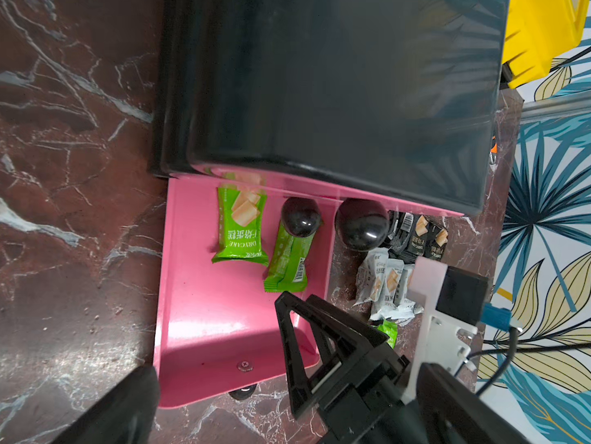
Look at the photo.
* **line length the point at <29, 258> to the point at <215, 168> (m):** 0.185
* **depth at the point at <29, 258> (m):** 0.188
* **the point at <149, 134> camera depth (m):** 0.226
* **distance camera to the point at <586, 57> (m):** 0.568
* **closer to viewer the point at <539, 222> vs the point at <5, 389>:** point at <5, 389>
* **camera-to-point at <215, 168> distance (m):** 0.103
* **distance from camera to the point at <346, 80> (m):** 0.104
